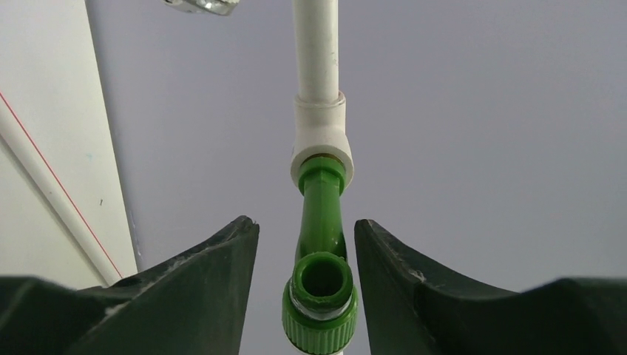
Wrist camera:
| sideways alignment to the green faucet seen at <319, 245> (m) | right by 0.006 |
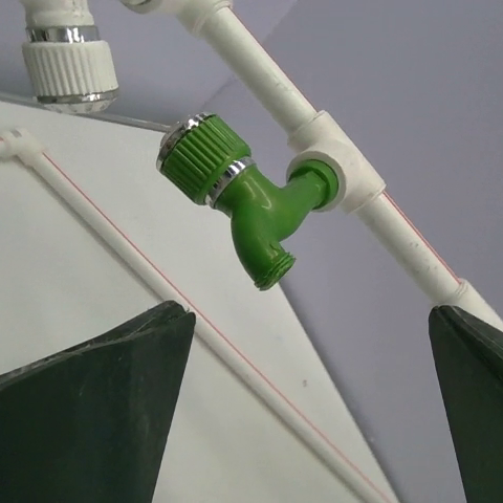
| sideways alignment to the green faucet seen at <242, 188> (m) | left by 0.031 |
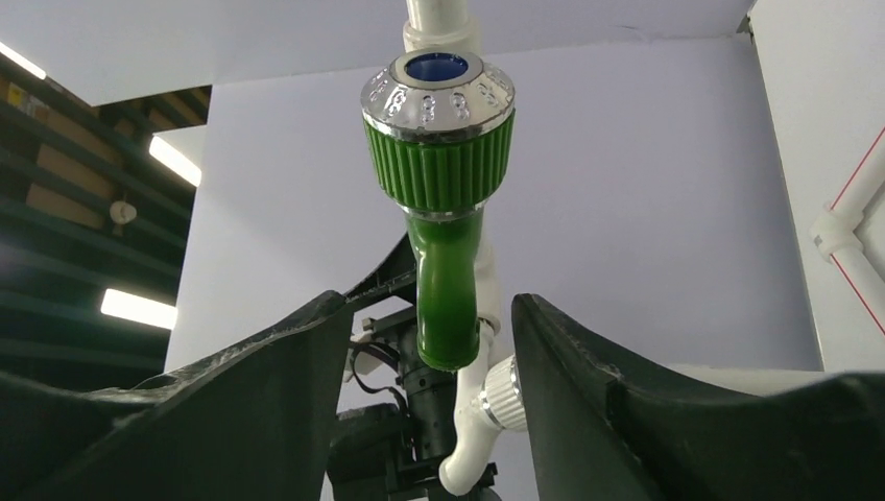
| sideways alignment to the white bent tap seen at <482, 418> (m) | right by 0.026 |
